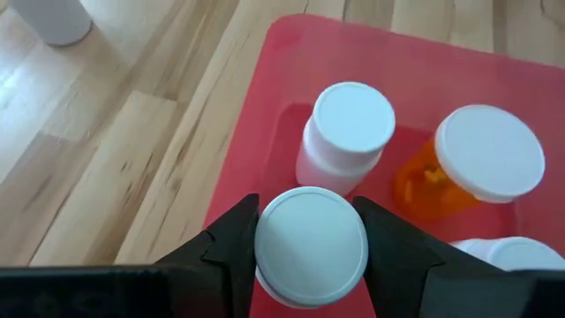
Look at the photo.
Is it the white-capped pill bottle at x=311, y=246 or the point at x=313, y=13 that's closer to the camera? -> white-capped pill bottle at x=311, y=246
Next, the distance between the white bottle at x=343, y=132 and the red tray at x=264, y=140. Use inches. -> 3.4
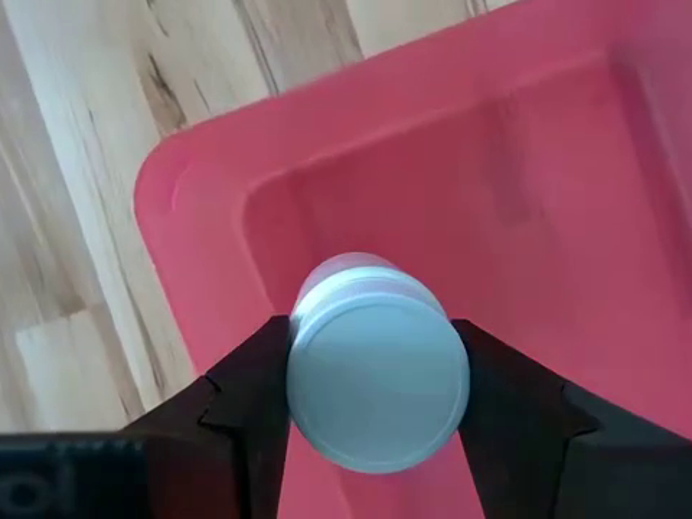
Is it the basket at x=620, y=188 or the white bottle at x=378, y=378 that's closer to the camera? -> white bottle
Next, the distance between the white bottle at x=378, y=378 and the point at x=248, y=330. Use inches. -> 4.4
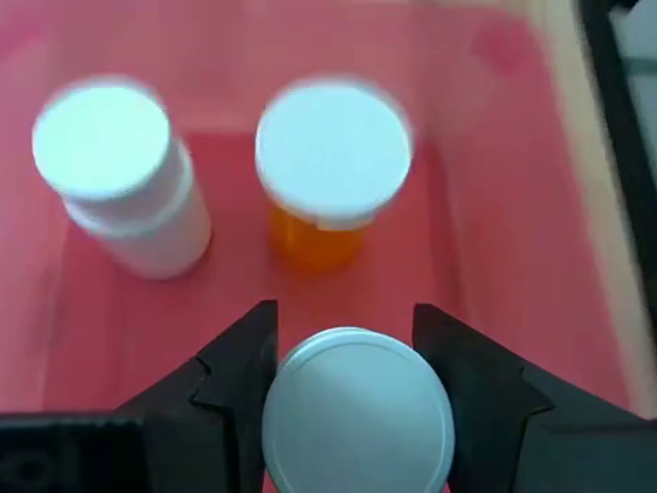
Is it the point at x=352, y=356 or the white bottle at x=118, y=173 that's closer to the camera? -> point at x=352, y=356
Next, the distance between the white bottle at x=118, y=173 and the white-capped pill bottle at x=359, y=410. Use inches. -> 3.3
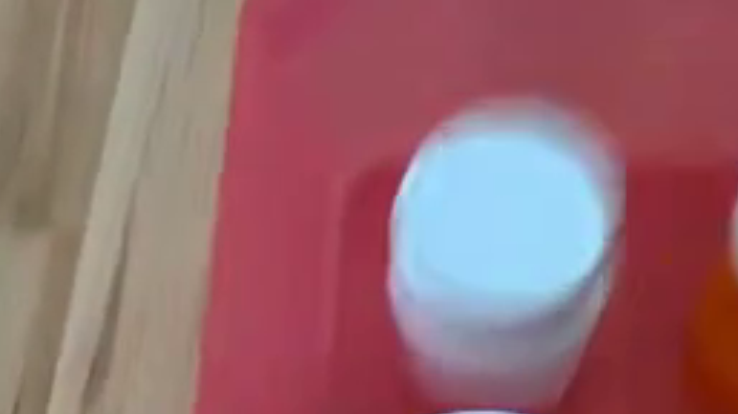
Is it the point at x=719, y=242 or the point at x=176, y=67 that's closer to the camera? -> point at x=719, y=242
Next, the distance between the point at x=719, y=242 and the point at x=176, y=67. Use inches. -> 5.9
